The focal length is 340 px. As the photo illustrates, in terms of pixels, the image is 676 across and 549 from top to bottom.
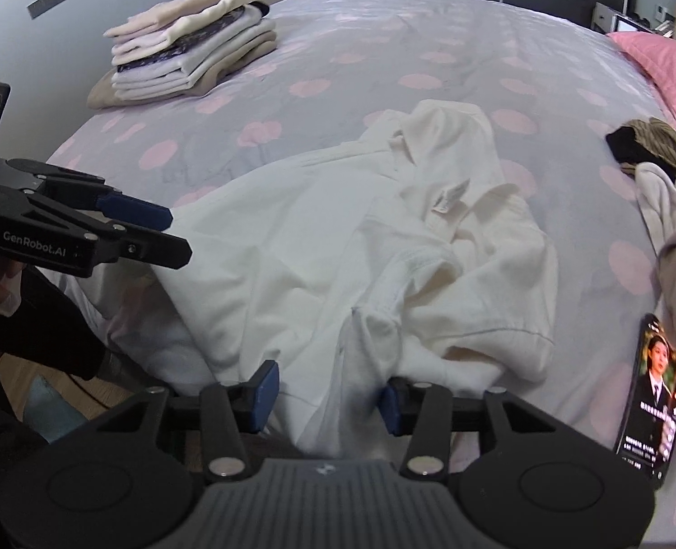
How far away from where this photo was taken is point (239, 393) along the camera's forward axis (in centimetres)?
9.6

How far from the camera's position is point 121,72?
0.538 meters

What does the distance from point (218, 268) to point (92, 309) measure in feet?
0.655

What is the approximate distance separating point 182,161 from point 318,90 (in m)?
0.243

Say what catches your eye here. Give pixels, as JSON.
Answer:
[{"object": "white shirt", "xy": [333, 254]}]

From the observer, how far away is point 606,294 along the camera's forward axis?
0.244 meters

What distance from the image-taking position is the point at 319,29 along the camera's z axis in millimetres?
748

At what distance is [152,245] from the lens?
0.546 feet

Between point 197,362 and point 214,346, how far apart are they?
0.051 metres

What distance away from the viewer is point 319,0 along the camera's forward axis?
107.6cm

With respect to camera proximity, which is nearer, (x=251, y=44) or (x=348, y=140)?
(x=348, y=140)

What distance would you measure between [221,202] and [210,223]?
0.029 meters

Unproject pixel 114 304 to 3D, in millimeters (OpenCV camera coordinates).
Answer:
(-205, 25, 264)

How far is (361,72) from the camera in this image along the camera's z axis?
0.523 meters

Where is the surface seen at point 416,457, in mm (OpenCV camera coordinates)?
(16, 36, 59)

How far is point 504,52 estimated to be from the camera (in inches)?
22.93

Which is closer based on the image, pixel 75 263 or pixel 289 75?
pixel 75 263

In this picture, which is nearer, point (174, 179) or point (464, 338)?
point (464, 338)
